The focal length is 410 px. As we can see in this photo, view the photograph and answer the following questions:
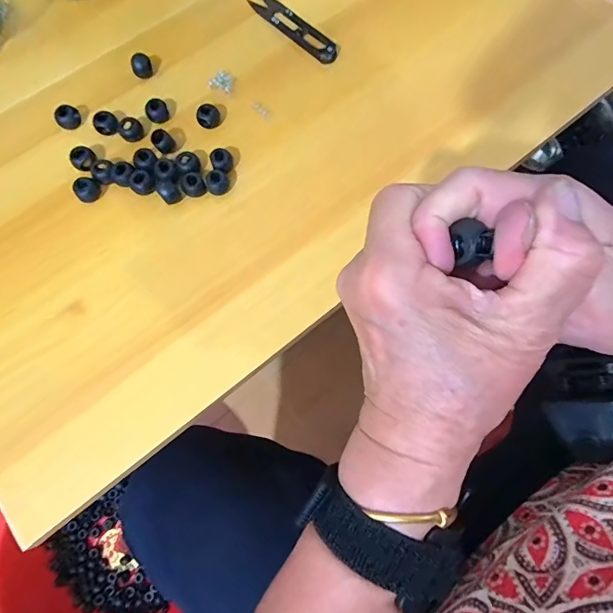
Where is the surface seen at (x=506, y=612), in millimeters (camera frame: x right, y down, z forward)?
(69, 106, 141)

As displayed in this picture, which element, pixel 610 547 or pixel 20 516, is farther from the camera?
pixel 20 516

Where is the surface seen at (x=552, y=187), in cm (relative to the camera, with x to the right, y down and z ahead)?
(7.8, -3.8, 12.9)

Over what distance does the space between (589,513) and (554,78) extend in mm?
329

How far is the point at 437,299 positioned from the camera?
0.138m

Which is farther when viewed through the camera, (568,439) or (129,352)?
(129,352)

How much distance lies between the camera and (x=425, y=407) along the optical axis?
14.4 cm

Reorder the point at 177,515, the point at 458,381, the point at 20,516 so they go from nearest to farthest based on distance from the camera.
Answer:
the point at 458,381 < the point at 20,516 < the point at 177,515

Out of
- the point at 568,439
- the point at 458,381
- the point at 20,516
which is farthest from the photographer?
the point at 20,516

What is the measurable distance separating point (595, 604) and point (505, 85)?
33.8cm

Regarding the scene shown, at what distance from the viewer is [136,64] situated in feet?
1.060

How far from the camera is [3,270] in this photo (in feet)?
0.946

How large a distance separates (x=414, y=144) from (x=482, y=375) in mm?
224

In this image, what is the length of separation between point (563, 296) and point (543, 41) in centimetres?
32.4

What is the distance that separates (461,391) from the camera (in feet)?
0.457

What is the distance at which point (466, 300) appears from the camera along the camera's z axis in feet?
0.462

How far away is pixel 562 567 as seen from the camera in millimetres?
146

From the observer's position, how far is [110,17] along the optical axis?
35.7 centimetres

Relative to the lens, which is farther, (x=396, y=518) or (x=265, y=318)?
(x=265, y=318)

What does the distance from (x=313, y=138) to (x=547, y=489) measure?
0.270m

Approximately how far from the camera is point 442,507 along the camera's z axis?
151 mm

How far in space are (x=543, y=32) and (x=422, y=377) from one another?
1.169ft

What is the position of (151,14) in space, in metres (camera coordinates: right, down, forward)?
(-0.136, -0.257, 0.359)
